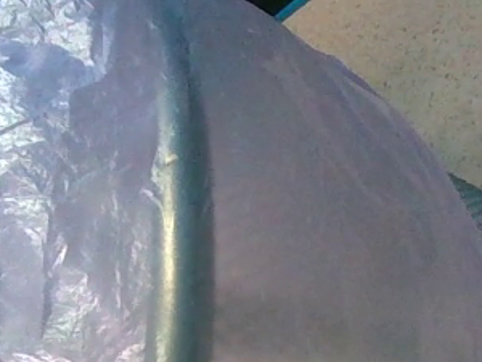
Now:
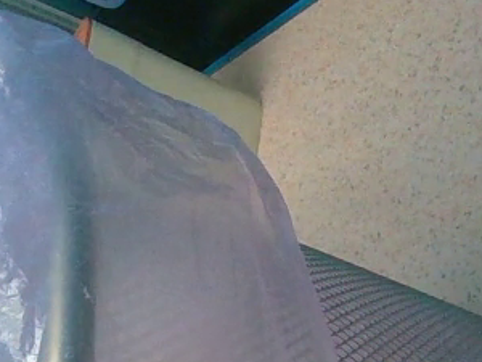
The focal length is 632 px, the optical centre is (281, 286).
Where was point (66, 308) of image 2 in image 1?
moved
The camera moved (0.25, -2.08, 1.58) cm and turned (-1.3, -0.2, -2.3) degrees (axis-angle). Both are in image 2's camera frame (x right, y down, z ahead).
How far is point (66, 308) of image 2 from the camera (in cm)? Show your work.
Match in image 1: it moved, so can't triangulate
Depth by eye ~ 10.1 cm
